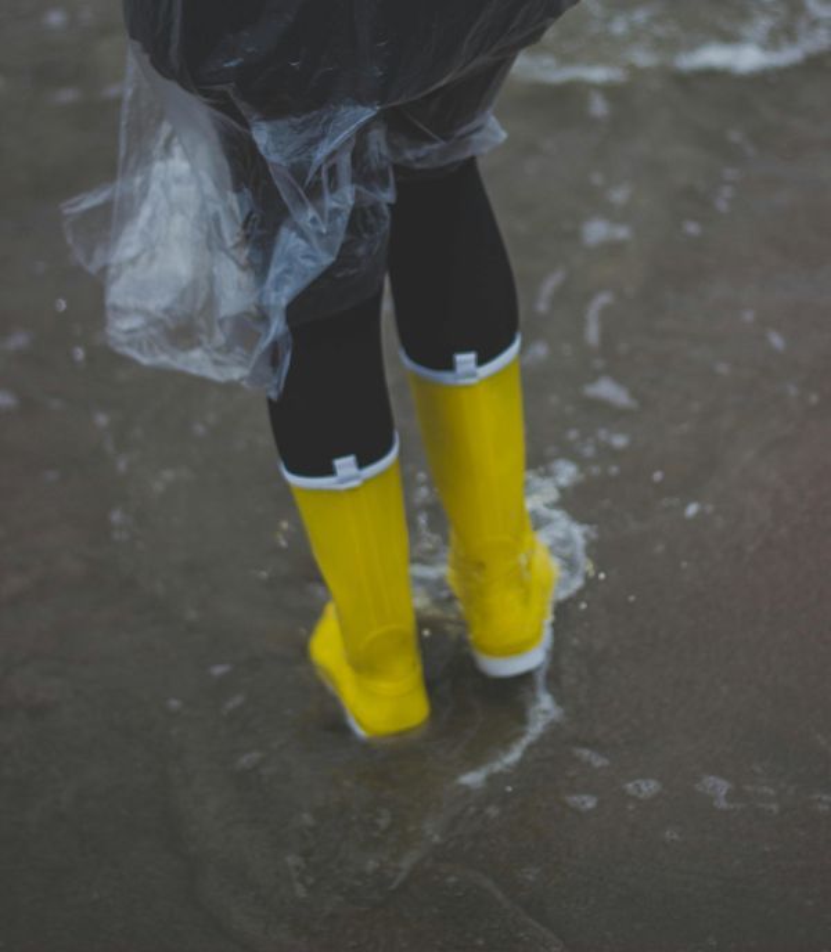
Compute the depth of the spot at x=136, y=145 in camera coordinates.
A) 295 centimeters
B) 206 centimeters
B

Estimate the distance between the camera and the yellow rubber boot seen at x=486, y=508.
A) 217 centimeters
B) 537 centimeters
C) 341 centimeters
D) 846 centimeters
A

Is it the case that the spot at x=439, y=720 lies farther from the camera than the spot at x=569, y=359?
A) No
B) Yes
A

